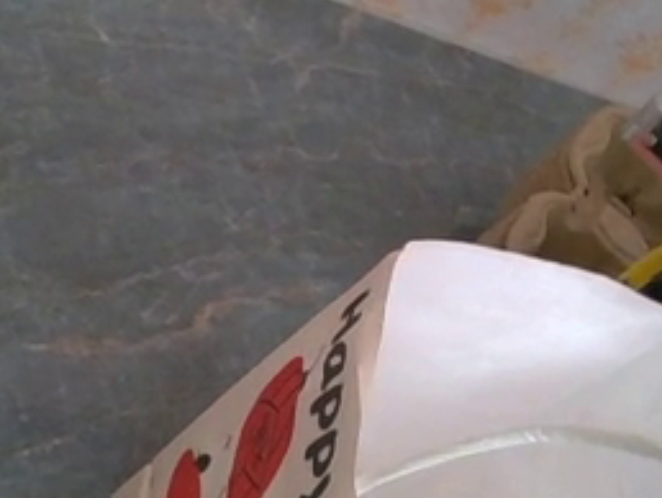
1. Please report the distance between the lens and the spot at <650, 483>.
31.9 centimetres.
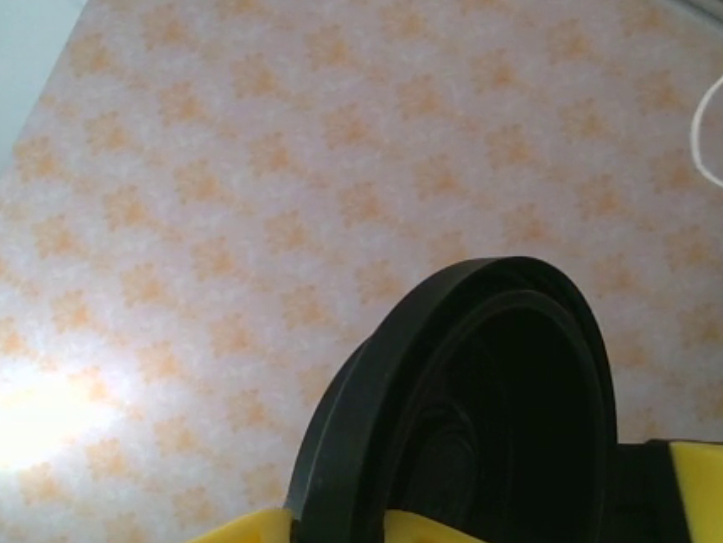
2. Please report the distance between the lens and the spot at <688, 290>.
80.1 centimetres.
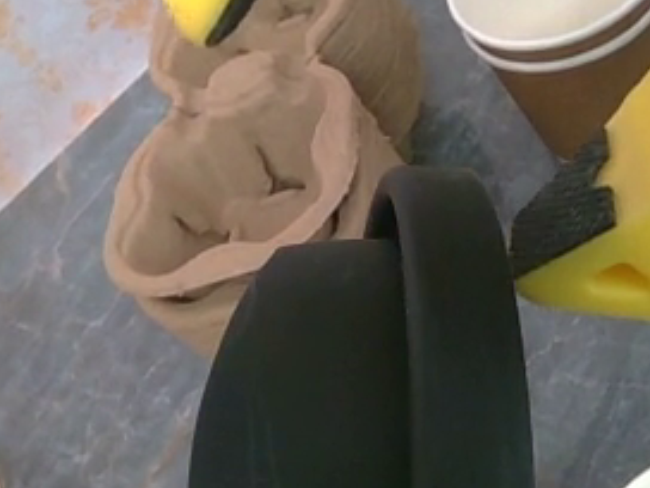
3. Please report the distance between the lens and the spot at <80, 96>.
64.4 centimetres.
